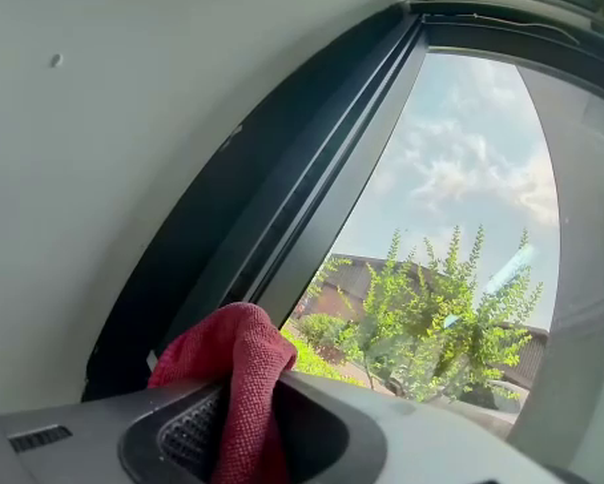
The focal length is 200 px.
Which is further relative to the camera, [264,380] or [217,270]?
[217,270]

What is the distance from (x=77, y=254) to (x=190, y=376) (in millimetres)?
93

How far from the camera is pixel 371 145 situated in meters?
0.21

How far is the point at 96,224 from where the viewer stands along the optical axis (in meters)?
0.07

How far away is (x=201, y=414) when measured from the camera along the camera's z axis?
5.2cm

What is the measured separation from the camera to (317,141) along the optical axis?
0.469ft

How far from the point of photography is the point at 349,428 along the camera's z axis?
0.05m

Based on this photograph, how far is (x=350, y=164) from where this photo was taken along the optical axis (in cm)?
18.1

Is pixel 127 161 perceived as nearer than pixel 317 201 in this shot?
Yes

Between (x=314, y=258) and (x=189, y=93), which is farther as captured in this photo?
(x=314, y=258)

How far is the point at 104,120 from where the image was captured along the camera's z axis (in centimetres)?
6.4

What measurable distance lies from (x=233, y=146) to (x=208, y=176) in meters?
0.03

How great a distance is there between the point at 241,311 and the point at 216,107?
129mm

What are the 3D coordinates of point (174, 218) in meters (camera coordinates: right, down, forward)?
(-0.077, -0.017, 0.109)

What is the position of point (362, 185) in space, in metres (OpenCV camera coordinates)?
(0.065, -0.060, 0.217)

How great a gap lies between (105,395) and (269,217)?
18.4 centimetres

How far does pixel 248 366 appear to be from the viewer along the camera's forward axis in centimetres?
7.4
